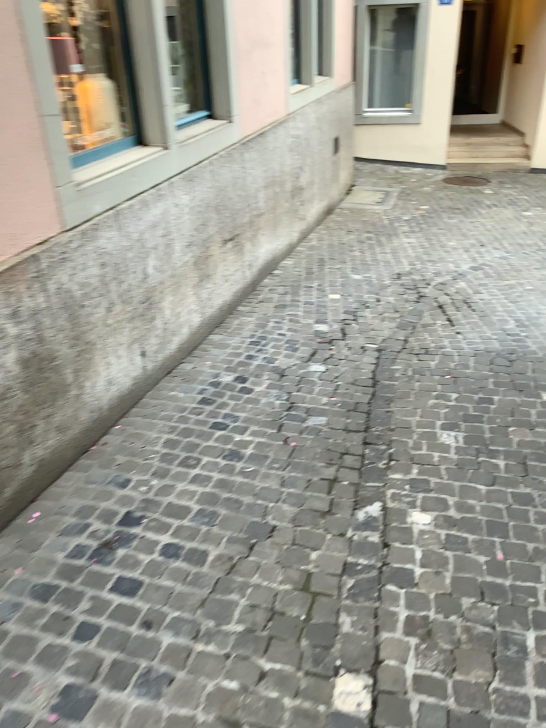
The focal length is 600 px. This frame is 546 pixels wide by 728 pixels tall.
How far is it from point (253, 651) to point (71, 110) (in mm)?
2681

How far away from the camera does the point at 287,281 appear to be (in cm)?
496

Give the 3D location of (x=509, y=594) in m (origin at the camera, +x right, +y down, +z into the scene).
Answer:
(0.77, 0.78, 1.96)

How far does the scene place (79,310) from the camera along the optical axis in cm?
260

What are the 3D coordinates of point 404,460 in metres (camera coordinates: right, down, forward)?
(0.59, 0.47, 2.70)

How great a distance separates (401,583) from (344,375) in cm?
163

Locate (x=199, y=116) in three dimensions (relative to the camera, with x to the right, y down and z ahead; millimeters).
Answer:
(-507, -1670, 4199)

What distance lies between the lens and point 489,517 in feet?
7.58

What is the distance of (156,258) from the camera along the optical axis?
10.7ft

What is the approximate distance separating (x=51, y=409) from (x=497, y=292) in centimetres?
370

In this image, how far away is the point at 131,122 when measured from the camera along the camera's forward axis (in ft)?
10.7

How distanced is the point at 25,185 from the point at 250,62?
102 inches

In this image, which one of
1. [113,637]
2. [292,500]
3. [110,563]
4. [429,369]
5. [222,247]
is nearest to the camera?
[113,637]

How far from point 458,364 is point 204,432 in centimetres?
165

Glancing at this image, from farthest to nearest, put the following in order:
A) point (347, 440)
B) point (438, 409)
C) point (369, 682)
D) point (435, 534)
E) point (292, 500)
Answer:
point (438, 409), point (347, 440), point (292, 500), point (435, 534), point (369, 682)

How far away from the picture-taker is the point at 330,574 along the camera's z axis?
2.07m

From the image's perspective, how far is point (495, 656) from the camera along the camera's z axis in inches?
68.9

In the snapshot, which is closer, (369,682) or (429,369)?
(369,682)

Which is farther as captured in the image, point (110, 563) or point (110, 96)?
point (110, 96)

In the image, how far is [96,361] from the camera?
2771 millimetres

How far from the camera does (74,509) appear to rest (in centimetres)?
235

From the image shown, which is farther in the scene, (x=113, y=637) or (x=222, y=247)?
(x=222, y=247)

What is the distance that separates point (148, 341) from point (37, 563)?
4.65 ft
